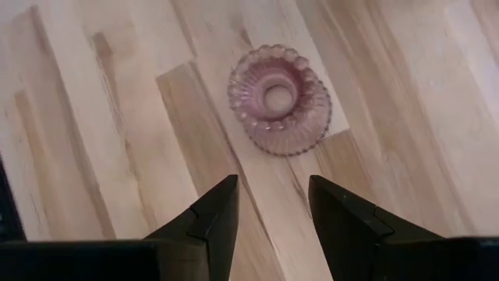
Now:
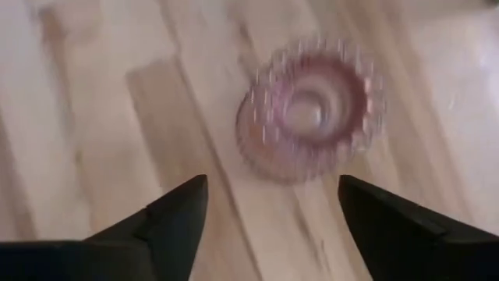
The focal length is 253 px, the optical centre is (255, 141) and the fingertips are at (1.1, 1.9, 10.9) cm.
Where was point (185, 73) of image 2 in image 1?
[201, 75]
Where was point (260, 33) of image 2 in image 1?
[257, 36]
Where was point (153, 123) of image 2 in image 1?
[179, 116]
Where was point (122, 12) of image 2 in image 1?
[151, 31]
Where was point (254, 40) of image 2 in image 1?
[253, 42]
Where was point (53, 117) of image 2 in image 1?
[108, 115]
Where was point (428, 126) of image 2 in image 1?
[408, 105]
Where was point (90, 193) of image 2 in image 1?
[137, 171]
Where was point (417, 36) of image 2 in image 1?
[395, 23]
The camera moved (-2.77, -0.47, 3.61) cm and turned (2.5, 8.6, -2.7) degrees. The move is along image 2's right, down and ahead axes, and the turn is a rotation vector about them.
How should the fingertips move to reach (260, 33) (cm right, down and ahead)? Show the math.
Same point in image 1: (257, 36)
Lens distortion: small
With the camera's turn undone = (257, 36) rotated by (-2.5, -8.6, 2.7) degrees = (224, 47)
Shift in x = 224 − 260 = -36 px
Pixels from centre = 224 − 255 = -31 px
Depth = (focal length × move right − pixels from centre × move ahead) ÷ shift = (253 × (-2.77) − (-31) × 3.61) ÷ (-36) = (-700.81 − (-111.91)) ÷ (-36) = -588.9 ÷ (-36) = 16.4 cm
Right of the camera = (x − centre x) × depth ÷ focal length = (260 − 255) × 16.4 ÷ 253 = 0.3 cm
Down from the camera = (y − centre y) × depth ÷ focal length = (33 − 141) × 16.4 ÷ 253 = -7.0 cm
Offset = (right, down, depth) − fingertips = (0.3, -7.0, 16.4) − (1.1, 1.9, 10.9) = (-0.8, -8.9, 5.5) cm
Between the fingers? no
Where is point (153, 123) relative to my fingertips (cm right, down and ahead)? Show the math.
Same point in image 1: (179, 116)
Lens distortion: small
With the camera's turn undone = (179, 116) rotated by (-2.5, -8.6, 2.7) degrees = (137, 121)
Shift in x = 137 − 153 = -16 px
Pixels from centre = 137 − 255 = -118 px
Depth = (focal length × move right − pixels from centre × move ahead) ÷ shift = (253 × (-2.77) − (-118) × 3.61) ÷ (-16) = (-700.81 − (-425.98)) ÷ (-16) = -274.83 ÷ (-16) = 17.2 cm
Right of the camera = (x − centre x) × depth ÷ focal length = (153 − 255) × 17.2 ÷ 253 = -6.9 cm
Down from the camera = (y − centre y) × depth ÷ focal length = (123 − 141) × 17.2 ÷ 253 = -1.2 cm
Offset = (right, down, depth) − fingertips = (-6.9, -1.2, 17.2) − (1.1, 1.9, 10.9) = (-8.0, -3.1, 6.3) cm
Between the fingers? no
